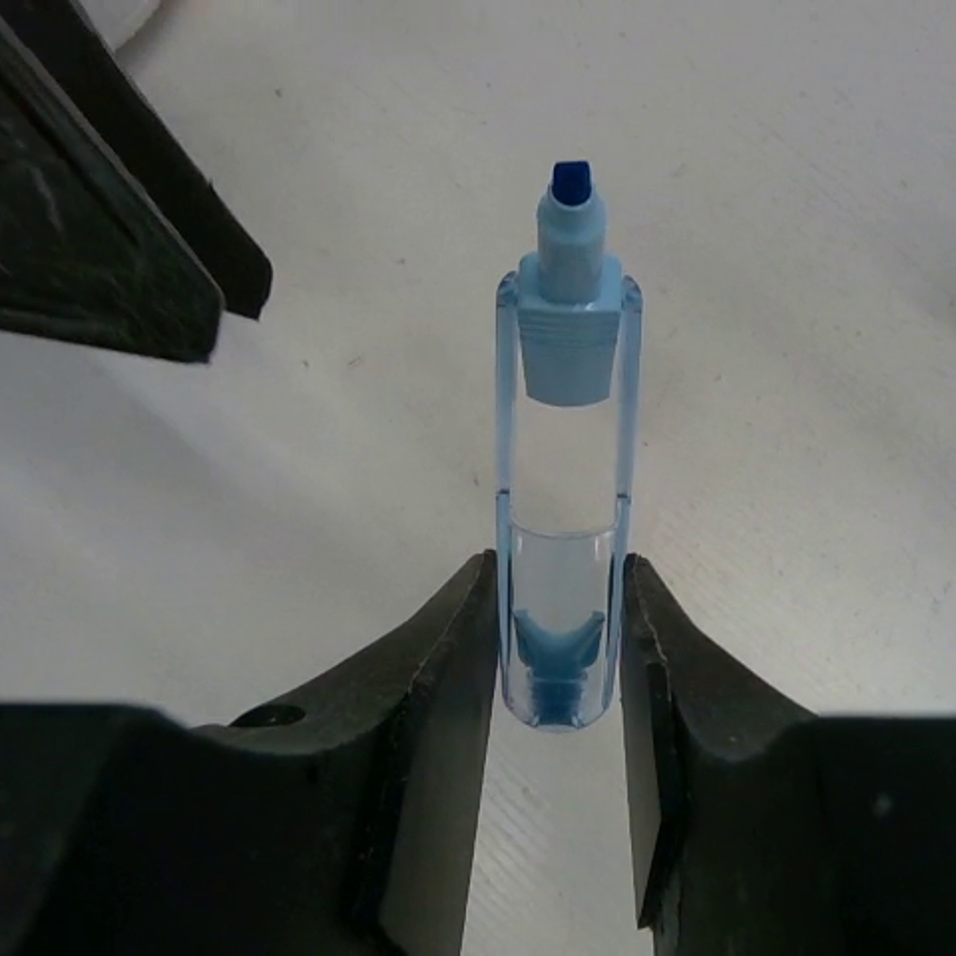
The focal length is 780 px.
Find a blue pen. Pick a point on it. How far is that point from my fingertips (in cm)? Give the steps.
Where the fingertips would meet: pixel (560, 577), depth: about 14.9 cm
Blue pen: pixel (568, 309), depth: about 13.5 cm
Forward = object depth - fingertip depth = 13.5 - 14.9 = -1.4 cm
Right of the fingertips: about 0.2 cm
Down from the fingertips: about -4.8 cm
Distance = sqrt(forward^2 + right^2 + down^2) = sqrt((-1.4)^2 + 0.2^2 + (-4.8)^2) = 5.0 cm
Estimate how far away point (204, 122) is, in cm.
31.8
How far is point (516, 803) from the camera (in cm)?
26.6
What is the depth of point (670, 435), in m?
0.293
